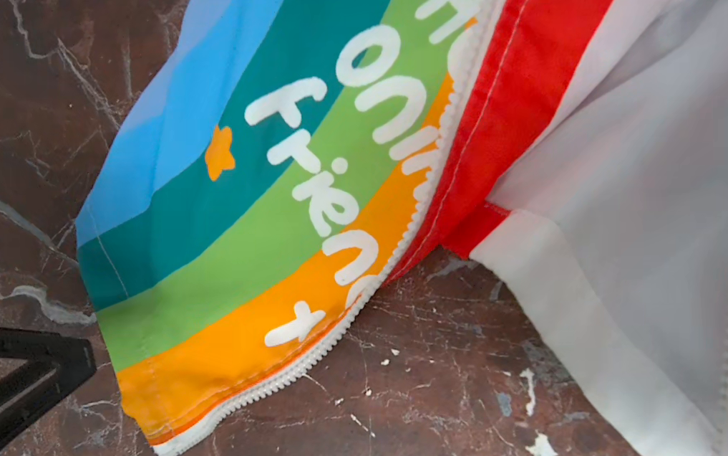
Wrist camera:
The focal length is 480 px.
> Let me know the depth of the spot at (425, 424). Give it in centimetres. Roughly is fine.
About 19 centimetres.
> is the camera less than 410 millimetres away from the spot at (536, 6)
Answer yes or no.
yes
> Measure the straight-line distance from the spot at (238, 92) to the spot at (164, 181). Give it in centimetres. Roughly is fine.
Around 6 centimetres.
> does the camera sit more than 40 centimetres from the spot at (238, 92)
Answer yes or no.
no
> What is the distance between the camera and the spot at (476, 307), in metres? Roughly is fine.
That's 0.19 metres.
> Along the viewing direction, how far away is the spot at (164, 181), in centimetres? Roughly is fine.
About 23 centimetres.
